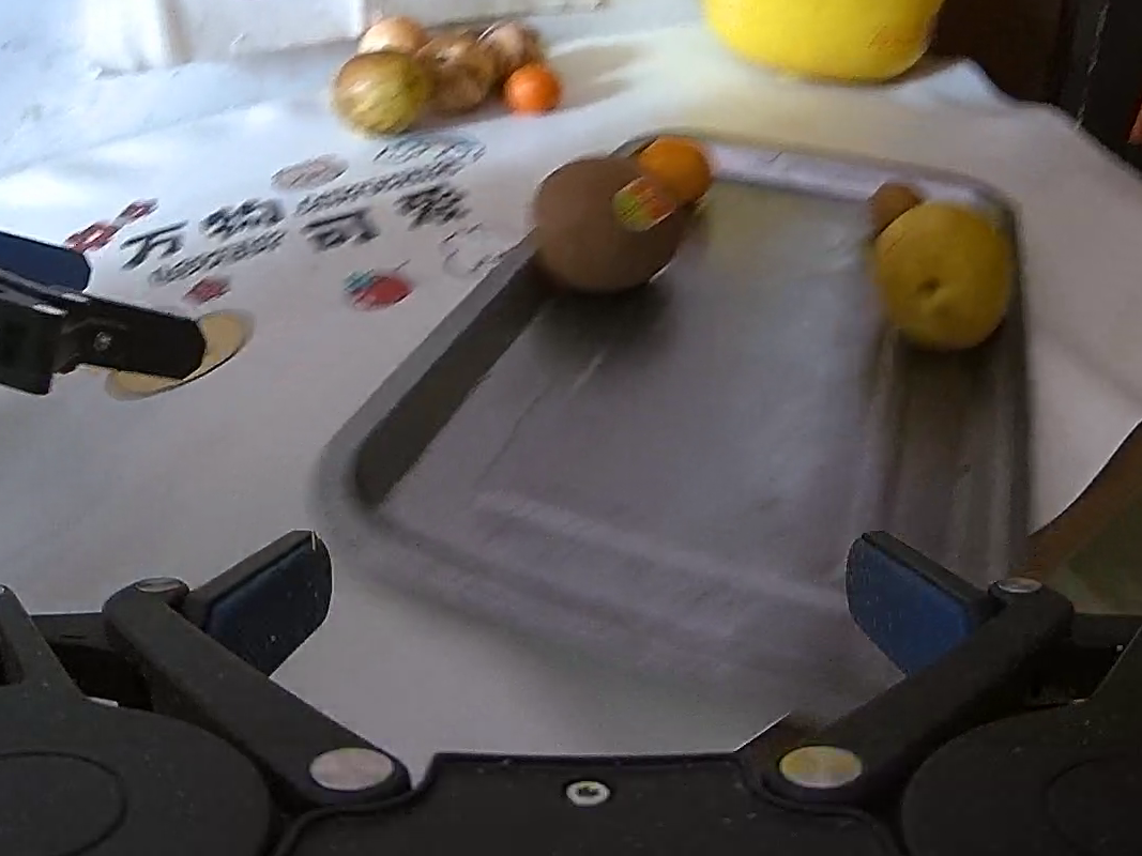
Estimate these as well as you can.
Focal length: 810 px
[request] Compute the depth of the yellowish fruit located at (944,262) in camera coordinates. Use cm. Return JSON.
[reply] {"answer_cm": 26.0}
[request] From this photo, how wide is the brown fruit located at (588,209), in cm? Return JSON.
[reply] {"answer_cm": 5.7}
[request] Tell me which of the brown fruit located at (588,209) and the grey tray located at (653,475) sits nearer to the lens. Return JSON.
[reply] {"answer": "grey tray"}
